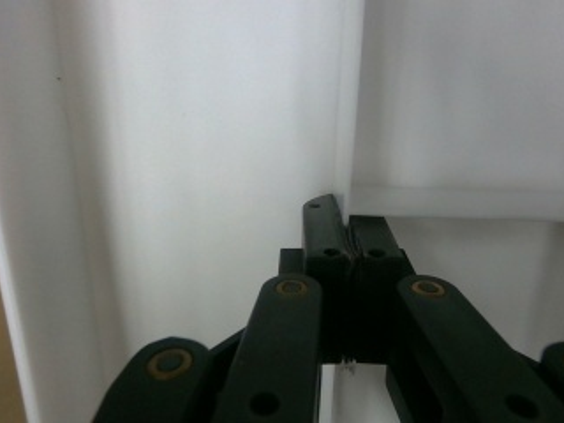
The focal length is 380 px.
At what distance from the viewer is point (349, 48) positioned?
12.2 centimetres

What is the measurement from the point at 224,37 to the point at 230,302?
0.358 feet

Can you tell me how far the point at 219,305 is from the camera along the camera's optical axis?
17.5 centimetres

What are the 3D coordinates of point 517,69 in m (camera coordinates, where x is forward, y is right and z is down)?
(0.125, 0.079, -0.048)

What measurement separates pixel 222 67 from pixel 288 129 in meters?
0.031

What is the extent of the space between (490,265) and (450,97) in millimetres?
75

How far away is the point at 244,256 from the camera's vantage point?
0.166 m

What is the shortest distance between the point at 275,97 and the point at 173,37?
0.038 meters

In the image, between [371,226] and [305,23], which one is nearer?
[371,226]

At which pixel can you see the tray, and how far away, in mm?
(191, 133), 145 mm

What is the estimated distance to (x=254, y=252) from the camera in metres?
0.166

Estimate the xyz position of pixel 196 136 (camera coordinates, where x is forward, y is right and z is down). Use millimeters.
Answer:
(145, -32, -28)

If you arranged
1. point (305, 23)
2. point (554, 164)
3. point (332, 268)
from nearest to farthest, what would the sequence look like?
point (332, 268) → point (305, 23) → point (554, 164)

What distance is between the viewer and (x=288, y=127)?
0.141 m

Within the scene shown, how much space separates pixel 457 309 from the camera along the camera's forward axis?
6.6 centimetres

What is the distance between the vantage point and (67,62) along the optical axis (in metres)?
0.134

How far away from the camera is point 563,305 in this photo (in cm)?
16.3

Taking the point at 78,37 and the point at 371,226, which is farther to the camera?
the point at 78,37
